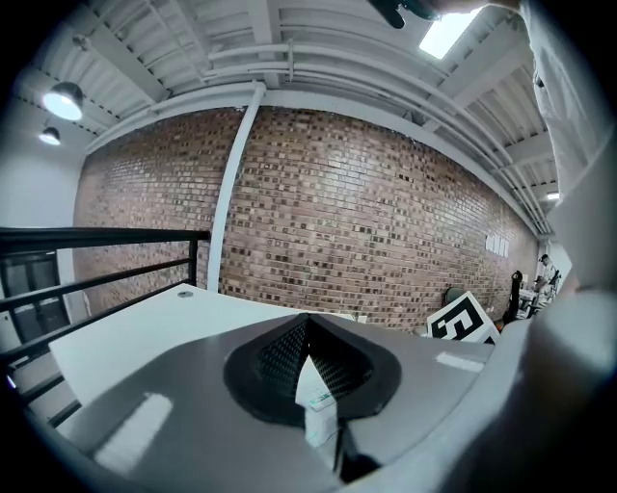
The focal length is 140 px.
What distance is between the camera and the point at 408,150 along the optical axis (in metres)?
1.253

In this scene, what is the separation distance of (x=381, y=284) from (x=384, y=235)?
475 mm

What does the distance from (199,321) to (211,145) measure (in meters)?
1.634

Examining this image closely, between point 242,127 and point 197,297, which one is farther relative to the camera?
point 242,127

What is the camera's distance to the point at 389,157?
1.249 metres

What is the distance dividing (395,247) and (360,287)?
0.516 metres

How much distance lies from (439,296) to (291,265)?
69.18 inches

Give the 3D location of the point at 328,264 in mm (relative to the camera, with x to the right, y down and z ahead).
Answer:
(162, 181, 1267)

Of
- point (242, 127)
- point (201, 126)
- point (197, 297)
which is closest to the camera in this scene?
point (197, 297)

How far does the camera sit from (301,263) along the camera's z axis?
125.5 centimetres

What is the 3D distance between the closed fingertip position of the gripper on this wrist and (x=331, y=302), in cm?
128.7

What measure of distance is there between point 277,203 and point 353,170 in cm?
76.2

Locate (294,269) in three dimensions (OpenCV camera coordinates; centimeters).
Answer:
(-13.4, 22.1, 125.4)

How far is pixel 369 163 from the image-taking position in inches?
48.98

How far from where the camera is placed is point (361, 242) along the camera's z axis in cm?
127.2

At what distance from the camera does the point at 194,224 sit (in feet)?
3.929

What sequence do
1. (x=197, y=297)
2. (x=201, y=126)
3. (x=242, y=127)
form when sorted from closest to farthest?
(x=197, y=297)
(x=242, y=127)
(x=201, y=126)

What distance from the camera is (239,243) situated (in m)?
1.222

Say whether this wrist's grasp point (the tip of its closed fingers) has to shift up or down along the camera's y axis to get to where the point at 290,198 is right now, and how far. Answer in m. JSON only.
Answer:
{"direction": "up", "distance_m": 0.446}

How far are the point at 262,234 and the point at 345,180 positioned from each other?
0.886m

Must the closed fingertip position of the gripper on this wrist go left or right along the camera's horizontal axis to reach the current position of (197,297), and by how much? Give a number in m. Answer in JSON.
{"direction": "left", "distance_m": 0.472}

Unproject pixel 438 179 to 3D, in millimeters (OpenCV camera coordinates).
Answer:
(1486, -747, 1283)

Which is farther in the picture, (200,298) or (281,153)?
(281,153)

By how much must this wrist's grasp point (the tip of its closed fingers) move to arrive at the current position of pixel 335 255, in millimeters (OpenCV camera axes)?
(222, 51, 1157)

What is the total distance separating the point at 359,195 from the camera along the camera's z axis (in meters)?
1.254

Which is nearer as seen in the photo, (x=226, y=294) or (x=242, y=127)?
(x=242, y=127)

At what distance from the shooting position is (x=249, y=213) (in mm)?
1216
